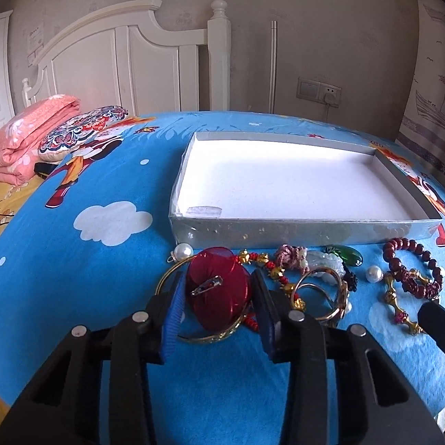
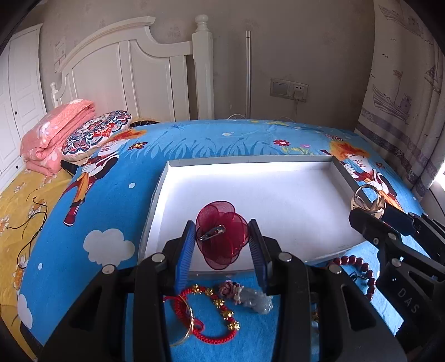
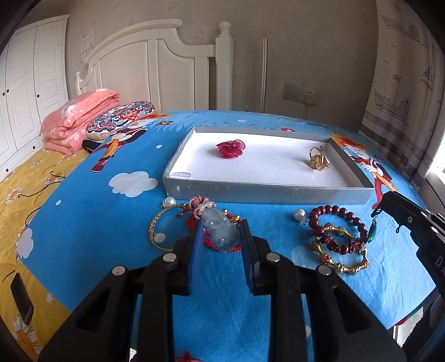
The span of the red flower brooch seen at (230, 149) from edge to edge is 31 mm.
